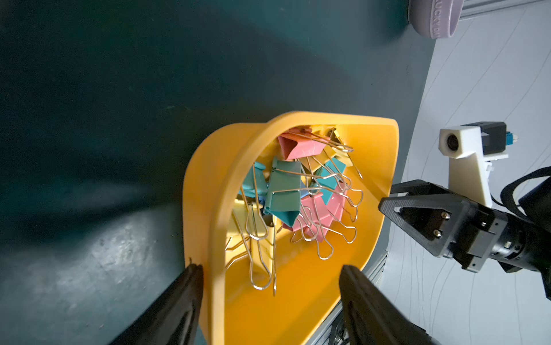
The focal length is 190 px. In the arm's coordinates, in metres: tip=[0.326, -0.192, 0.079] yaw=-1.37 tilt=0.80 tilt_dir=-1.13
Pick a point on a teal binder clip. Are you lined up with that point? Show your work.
Teal binder clip: pixel (282, 205)
Spot straight below the gripper: (207, 221)
Error right in the picture ≈ 0.048 m
Error up in the picture ≈ 0.006 m
Picture right, in the arm's axes = (cos(yaw), sin(yaw)) = (cos(-1.37), sin(-1.37)) = (0.199, -0.980)
Picture up, in the arm's axes = (-sin(yaw), cos(yaw)) = (0.980, 0.199)
Move = error right * picture right + error up * picture up = 0.048 * (0.199, -0.980) + 0.006 * (0.980, 0.199) = (0.015, -0.046) m
Goal = tip + move = (0.326, -0.192) + (0.015, -0.046) = (0.341, -0.238) m
Length of the move = sqrt(0.015^2 + (-0.046)^2) = 0.048 m
Lined up (within 0.02 m)? 0.048 >= 0.02, so no
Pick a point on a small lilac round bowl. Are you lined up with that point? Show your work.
Small lilac round bowl: pixel (433, 16)
Spot straight below the gripper: (207, 221)
Error right in the picture ≈ 0.356 m
Error up in the picture ≈ 0.196 m
Picture right, in the arm's axes = (cos(yaw), sin(yaw)) = (cos(-1.37), sin(-1.37)) = (0.199, -0.980)
Picture up, in the arm's axes = (-sin(yaw), cos(yaw)) = (0.980, 0.199)
Move = error right * picture right + error up * picture up = 0.356 * (0.199, -0.980) + 0.196 * (0.980, 0.199) = (0.263, -0.310) m
Goal = tip + move = (0.326, -0.192) + (0.263, -0.310) = (0.589, -0.502) m
Length of the move = sqrt(0.263^2 + (-0.310)^2) = 0.407 m
Lined up (within 0.02 m)? 0.407 >= 0.02, so no
